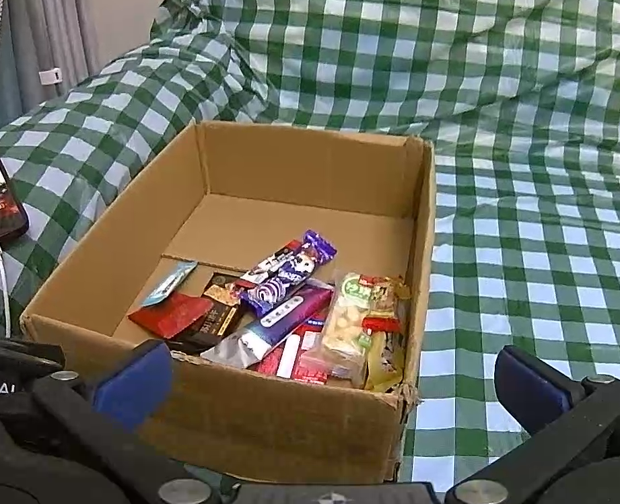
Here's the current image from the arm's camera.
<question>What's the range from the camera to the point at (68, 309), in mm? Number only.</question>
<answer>375</answer>
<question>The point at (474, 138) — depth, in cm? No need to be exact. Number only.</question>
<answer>75</answer>
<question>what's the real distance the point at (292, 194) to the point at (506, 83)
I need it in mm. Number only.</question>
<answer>393</answer>
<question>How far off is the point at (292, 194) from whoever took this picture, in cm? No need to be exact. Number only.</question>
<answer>60</answer>
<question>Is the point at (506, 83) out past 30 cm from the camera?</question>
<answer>Yes.</answer>
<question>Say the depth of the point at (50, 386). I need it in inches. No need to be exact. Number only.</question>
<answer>3</answer>
